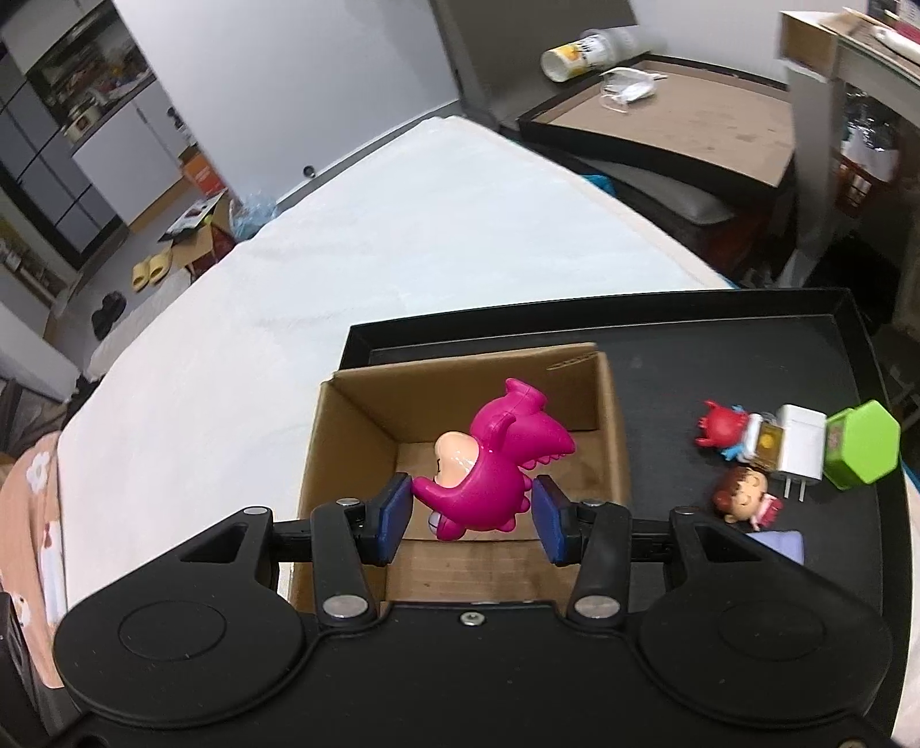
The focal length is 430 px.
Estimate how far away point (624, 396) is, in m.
0.287
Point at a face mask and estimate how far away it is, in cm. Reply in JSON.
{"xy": [627, 86], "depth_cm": 53.4}
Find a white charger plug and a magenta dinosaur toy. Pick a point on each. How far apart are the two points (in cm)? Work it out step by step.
White charger plug: pixel (799, 448), depth ≈ 21.7 cm
Magenta dinosaur toy: pixel (501, 466), depth ≈ 13.4 cm
Difference across the image ≈ 20.4 cm
Depth difference = 21.7 - 13.4 = 8.3 cm
Straight-line distance = sqrt(difference across the image^2 + depth difference^2) = sqrt(20.4^2 + 8.3^2) = 22.0 cm
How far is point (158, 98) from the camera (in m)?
1.477
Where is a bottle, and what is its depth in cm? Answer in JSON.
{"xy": [580, 49], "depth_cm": 53.9}
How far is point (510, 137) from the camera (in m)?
0.566
